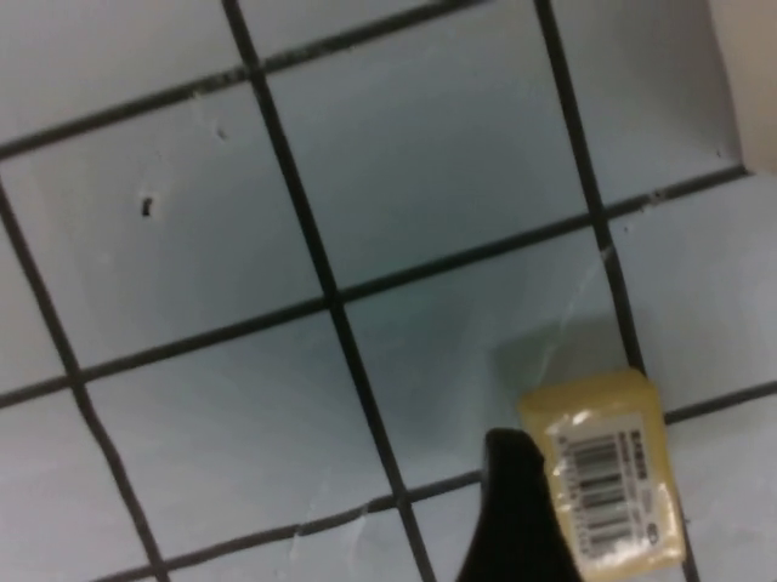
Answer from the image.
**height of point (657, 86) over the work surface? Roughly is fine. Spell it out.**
zero centimetres

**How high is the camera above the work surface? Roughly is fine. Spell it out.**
fourteen centimetres

